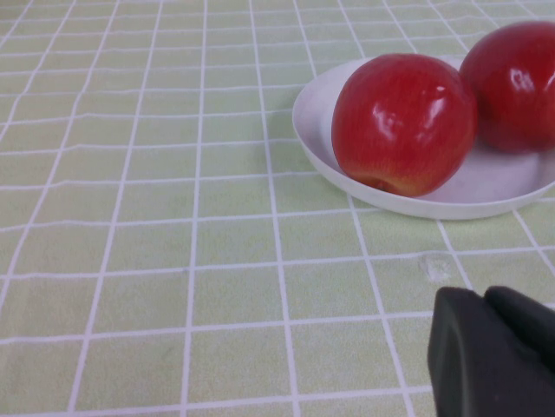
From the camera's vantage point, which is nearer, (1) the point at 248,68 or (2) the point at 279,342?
(2) the point at 279,342

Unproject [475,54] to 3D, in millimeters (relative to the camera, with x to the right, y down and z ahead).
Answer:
(127, -102, 333)

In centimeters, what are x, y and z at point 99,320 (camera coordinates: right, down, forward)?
(-8.7, 5.2, 26.3)

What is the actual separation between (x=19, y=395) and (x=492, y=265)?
242 millimetres

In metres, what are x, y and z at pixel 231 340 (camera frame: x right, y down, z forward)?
(-0.021, 0.060, 0.253)

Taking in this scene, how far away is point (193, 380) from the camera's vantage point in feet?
0.778

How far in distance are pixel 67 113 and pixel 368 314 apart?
0.935ft

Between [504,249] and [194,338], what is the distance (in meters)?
0.175

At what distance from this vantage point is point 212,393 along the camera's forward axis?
0.763 feet

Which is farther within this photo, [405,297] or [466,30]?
[466,30]

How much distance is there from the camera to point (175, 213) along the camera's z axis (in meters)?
0.321

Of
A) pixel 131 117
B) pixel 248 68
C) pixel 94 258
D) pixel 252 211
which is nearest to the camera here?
pixel 94 258

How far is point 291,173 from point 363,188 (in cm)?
6.0

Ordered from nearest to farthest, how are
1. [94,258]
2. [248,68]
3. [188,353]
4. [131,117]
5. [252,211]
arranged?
[188,353] → [94,258] → [252,211] → [131,117] → [248,68]

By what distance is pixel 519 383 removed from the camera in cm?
7.7

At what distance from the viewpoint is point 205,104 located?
1.367 feet

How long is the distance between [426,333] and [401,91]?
4.91 inches

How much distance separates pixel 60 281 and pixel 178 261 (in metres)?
0.062

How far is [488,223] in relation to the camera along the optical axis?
0.309m

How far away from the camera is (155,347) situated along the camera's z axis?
25.1cm

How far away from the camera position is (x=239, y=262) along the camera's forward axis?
29.0cm

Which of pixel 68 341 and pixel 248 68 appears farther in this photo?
pixel 248 68

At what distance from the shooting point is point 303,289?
0.902 feet
